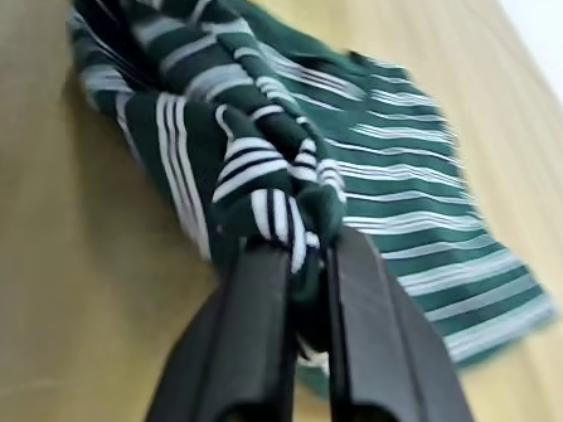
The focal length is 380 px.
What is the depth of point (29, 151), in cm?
16.4
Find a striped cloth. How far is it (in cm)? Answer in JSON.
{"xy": [271, 103], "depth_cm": 13.8}
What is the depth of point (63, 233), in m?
0.155
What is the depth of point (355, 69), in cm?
30.8
